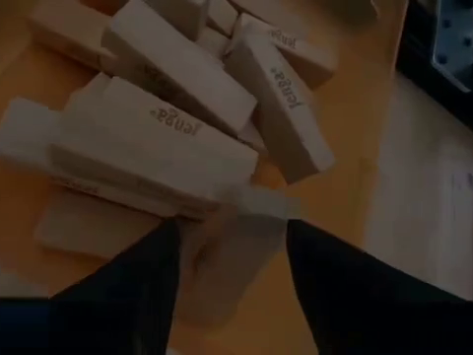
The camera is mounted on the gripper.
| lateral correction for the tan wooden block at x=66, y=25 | Left |
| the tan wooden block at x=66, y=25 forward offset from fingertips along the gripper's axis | 75 millimetres |
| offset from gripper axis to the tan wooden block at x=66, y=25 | Left 80 millimetres, then up 74 millimetres |
